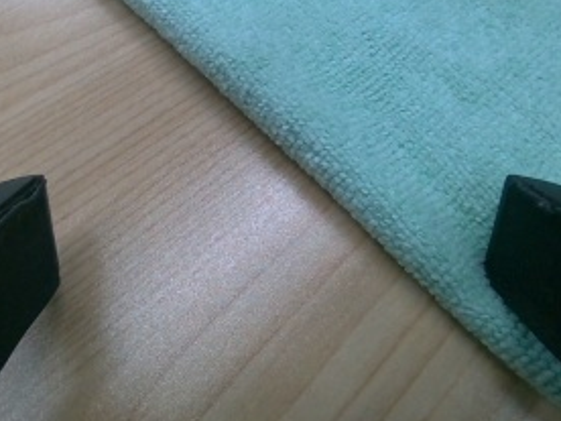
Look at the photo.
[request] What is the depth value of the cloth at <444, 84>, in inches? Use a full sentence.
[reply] The estimated depth of the cloth at <444, 84> from the camera is 4.1 in.
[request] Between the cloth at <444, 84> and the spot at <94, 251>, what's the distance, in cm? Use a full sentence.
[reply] Taking depth into account, the cloth at <444, 84> and the spot at <94, 251> are 9.0 cm apart.
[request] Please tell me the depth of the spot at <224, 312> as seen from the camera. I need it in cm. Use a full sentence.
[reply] In this image, the depth of the spot at <224, 312> is roughly 9.6 cm.
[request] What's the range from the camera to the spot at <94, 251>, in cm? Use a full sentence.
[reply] In camera coordinates, the spot at <94, 251> has a depth of 9.9 cm.
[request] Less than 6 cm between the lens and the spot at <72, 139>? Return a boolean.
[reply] false
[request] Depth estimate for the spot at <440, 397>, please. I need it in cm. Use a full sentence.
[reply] The spot at <440, 397> lies at roughly 9.3 cm from the camera.
